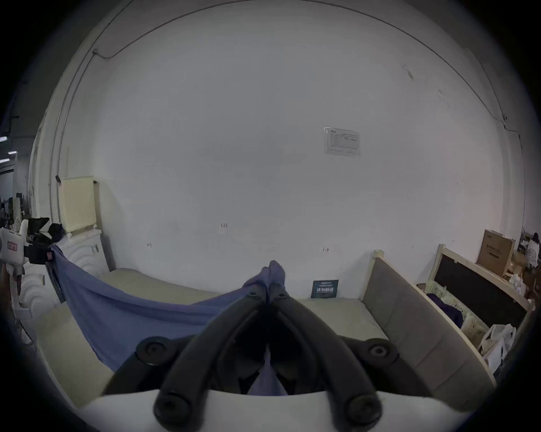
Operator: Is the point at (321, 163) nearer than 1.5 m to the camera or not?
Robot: Yes
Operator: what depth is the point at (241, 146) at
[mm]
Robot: 821 mm
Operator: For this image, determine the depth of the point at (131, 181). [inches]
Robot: 35.1 in
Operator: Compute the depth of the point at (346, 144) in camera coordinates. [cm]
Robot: 78.3 cm
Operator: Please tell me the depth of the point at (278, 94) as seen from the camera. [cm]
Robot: 75.0 cm
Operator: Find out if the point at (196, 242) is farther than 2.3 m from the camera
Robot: No
